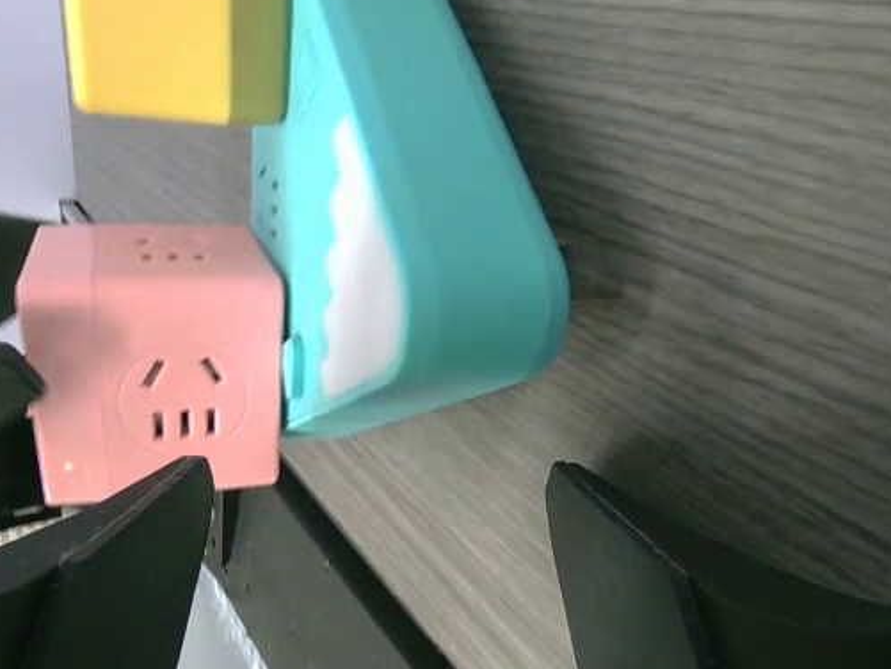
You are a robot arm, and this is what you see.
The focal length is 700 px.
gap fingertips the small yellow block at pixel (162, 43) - 4.0 inches
